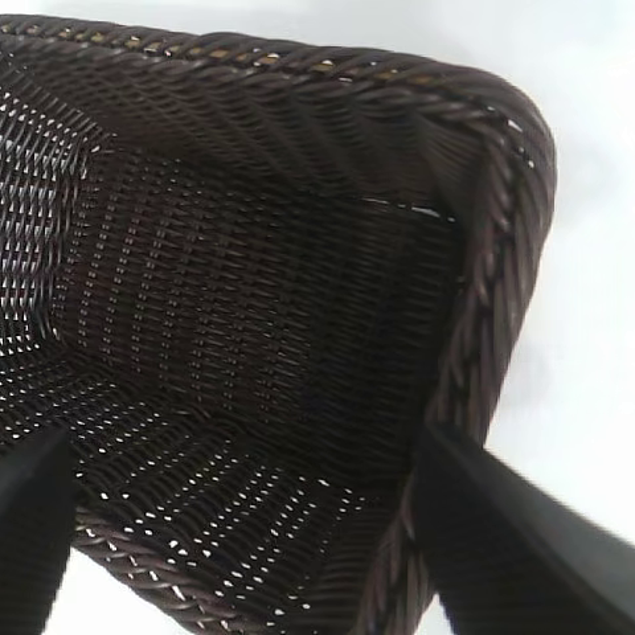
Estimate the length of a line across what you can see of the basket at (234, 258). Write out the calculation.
Actual span ≈ 19.0 cm
Opposite edges: (132, 587), (256, 39)
Apparent span = √((256 − 132)² + (587 − 39)²) = 562 px
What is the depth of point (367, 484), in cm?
29.6
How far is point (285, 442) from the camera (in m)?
0.317
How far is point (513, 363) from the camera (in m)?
0.277
